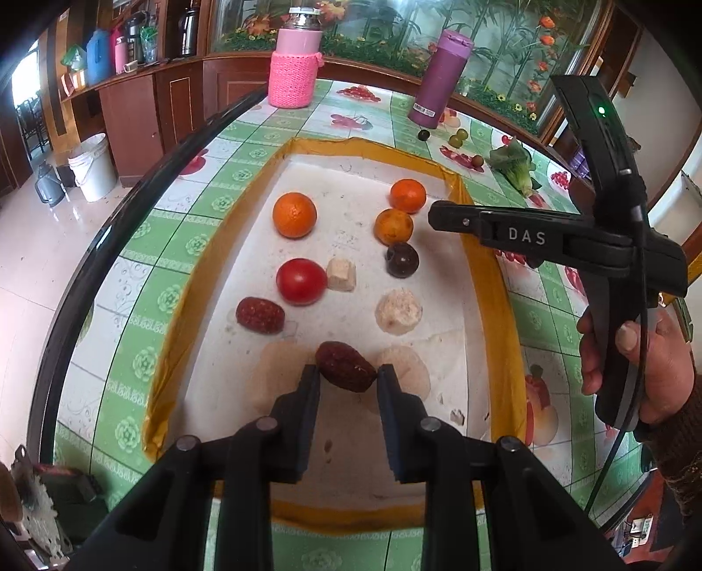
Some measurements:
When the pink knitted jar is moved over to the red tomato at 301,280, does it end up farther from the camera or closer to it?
closer
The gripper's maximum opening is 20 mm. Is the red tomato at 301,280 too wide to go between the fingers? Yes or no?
yes
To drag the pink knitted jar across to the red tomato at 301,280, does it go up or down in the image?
down
